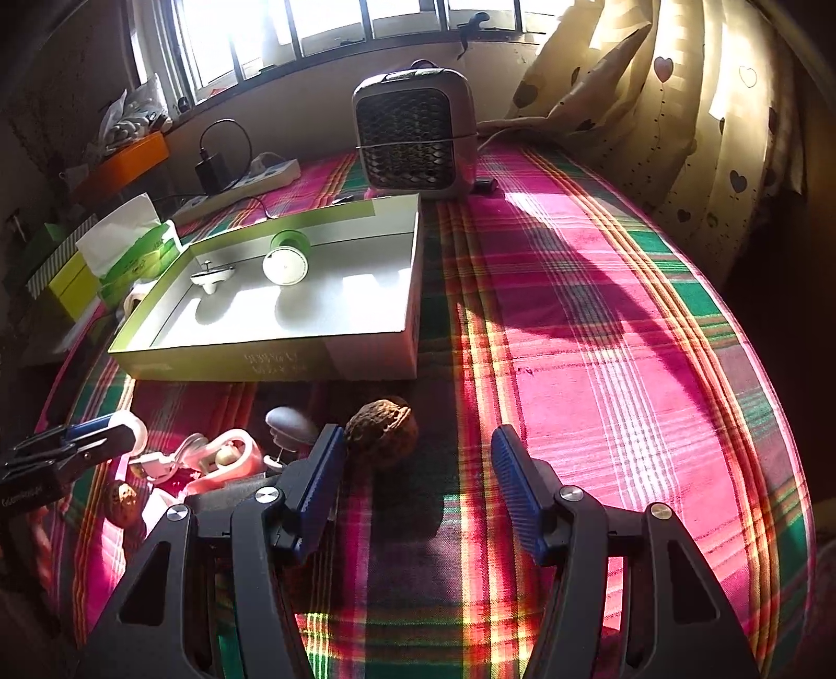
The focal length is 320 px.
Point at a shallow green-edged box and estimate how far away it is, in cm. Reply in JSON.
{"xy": [349, 322], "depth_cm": 19.2}
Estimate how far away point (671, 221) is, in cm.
46.0
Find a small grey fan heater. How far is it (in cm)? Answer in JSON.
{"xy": [413, 118], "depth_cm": 22.5}
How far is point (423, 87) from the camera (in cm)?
20.0
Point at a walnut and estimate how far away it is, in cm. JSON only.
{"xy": [381, 434], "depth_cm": 11.9}
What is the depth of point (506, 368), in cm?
15.7
